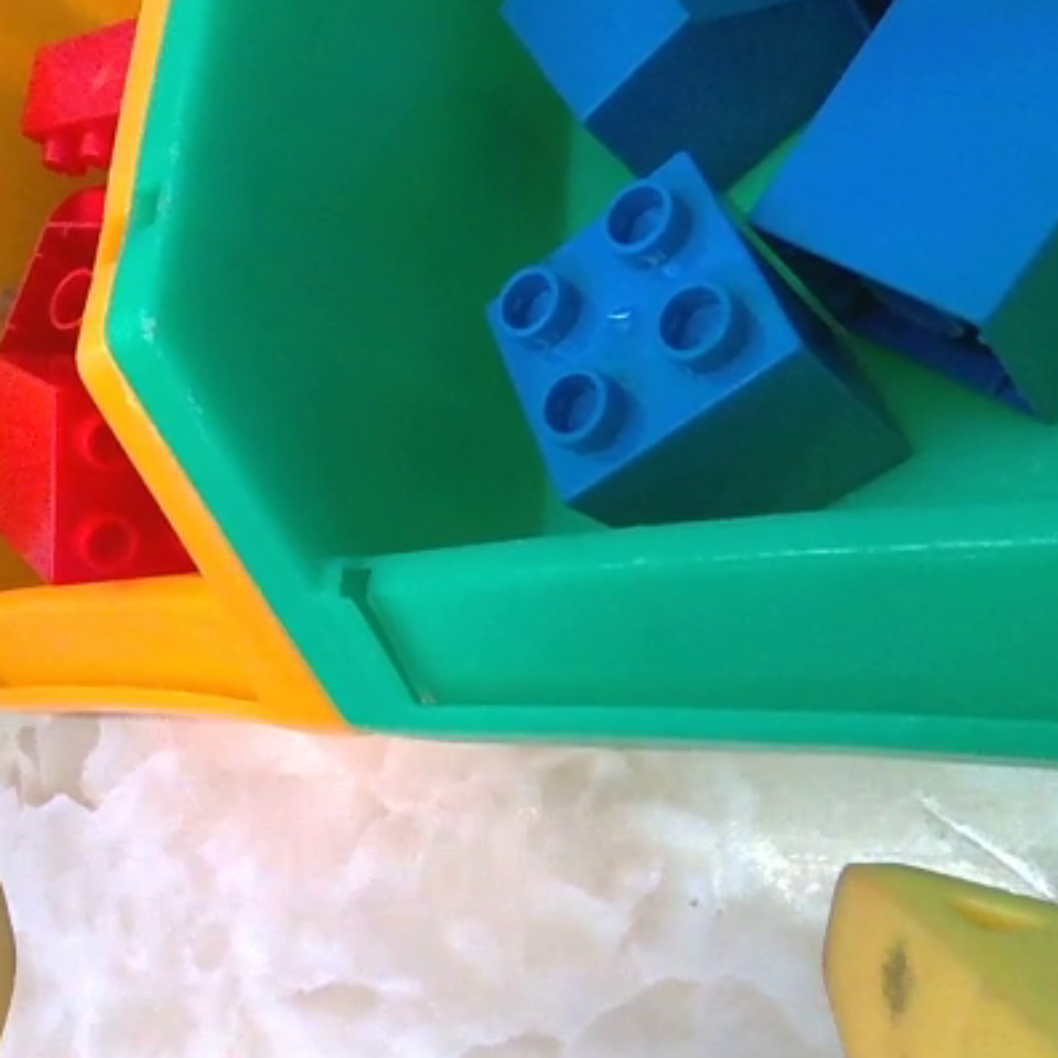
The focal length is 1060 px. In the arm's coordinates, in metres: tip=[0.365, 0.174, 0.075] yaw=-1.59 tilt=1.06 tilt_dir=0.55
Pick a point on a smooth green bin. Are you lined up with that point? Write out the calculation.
Smooth green bin: pixel (1045, 591)
Going straight down, the gripper lands at: (753, 922)
Gap right in the picture ≈ 0.050 m
Gap up in the picture ≈ 0.024 m
Picture right, in the arm's axes = (cos(yaw), sin(yaw)) = (cos(-1.59), sin(-1.59)) = (-0.019, -1.000)
Picture up, in the arm's axes = (-sin(yaw), cos(yaw)) = (1.000, -0.019)
Move = gap right × picture right + gap up × picture up = 0.050 × (-0.019, -1.000) + 0.024 × (1.000, -0.019) = (0.023, -0.050) m
Target = tip + move = (0.365, 0.174) + (0.023, -0.050) = (0.388, 0.124) m
Length of the move = √(0.023² + (-0.050)²) = 0.055 m
Lined up (within 0.02 m)? 0.055 ≥ 0.02, so no
